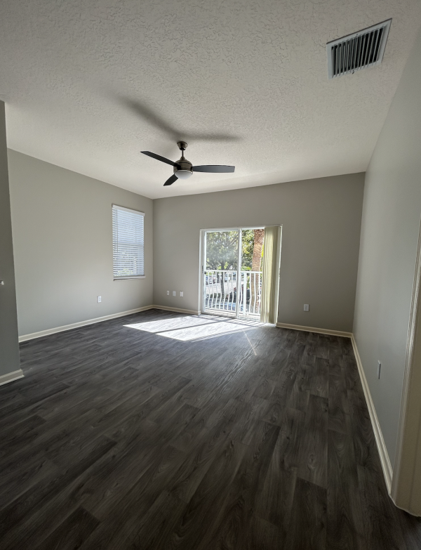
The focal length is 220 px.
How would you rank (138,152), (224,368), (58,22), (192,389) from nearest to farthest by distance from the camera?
(58,22) < (192,389) < (224,368) < (138,152)

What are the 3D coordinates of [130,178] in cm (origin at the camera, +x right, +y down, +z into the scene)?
(-144, -175, 392)

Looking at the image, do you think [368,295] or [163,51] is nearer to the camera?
[163,51]

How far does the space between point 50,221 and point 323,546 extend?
4352 millimetres

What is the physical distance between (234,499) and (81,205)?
14.1 ft

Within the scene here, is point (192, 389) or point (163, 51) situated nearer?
point (163, 51)

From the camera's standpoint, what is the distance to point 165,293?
5375 mm

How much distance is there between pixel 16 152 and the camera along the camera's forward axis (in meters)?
2.98

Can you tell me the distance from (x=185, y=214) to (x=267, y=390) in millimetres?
3982

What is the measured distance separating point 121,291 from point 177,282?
124 cm

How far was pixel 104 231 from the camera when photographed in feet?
13.8

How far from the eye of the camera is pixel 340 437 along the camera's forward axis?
1535 mm

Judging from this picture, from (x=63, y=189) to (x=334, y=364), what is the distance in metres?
4.71

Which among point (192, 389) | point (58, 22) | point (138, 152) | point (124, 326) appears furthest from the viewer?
point (124, 326)

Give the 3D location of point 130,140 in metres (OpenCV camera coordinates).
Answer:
(-0.97, -1.64, 2.63)

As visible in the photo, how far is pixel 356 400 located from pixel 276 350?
1.15 meters

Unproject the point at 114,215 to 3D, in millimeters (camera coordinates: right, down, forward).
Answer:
(-1956, -1195, 4391)

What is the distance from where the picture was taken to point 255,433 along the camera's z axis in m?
1.55

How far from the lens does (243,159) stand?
3.08 meters

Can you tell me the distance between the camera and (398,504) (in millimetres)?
1093

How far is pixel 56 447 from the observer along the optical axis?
1408mm

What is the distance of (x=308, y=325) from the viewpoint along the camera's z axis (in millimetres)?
3879

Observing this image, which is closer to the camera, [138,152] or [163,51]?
[163,51]
